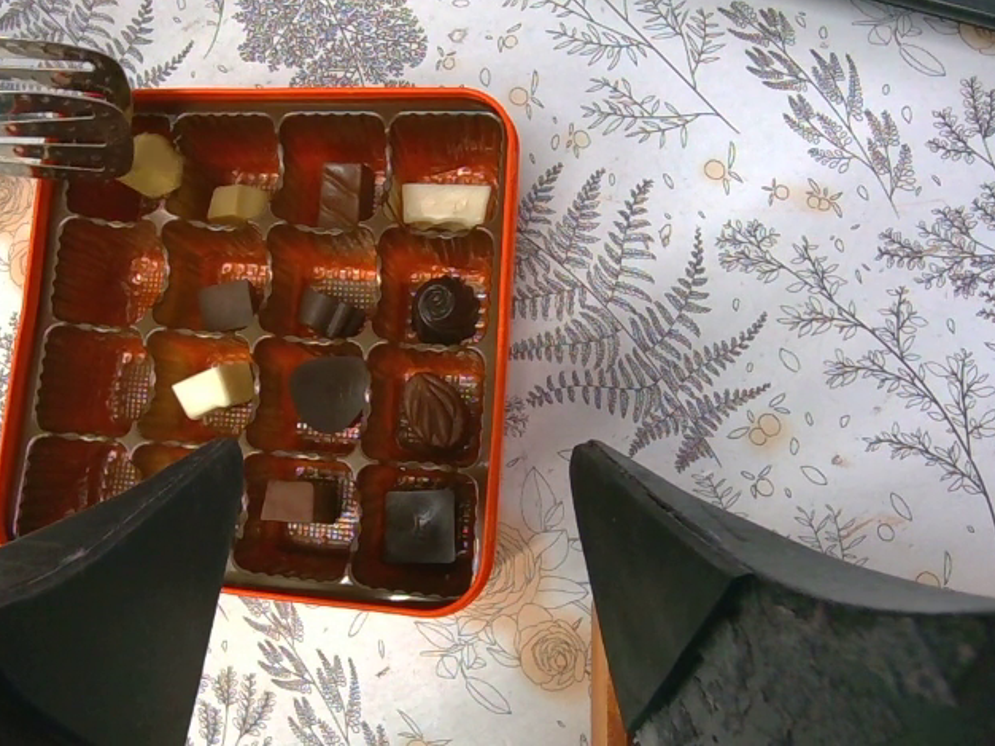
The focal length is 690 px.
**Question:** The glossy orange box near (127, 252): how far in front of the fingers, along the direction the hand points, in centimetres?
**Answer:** 14.7 centimetres

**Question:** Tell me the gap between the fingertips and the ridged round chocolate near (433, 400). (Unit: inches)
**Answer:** 4.9 inches

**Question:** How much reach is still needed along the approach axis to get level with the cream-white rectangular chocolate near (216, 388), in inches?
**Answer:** 3.3 inches

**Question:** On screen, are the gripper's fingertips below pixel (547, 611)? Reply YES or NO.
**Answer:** NO

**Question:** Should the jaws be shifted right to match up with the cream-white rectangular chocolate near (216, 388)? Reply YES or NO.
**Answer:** NO

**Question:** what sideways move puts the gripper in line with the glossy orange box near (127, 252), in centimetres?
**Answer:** left: 12.0 centimetres

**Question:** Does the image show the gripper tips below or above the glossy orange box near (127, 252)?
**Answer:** below

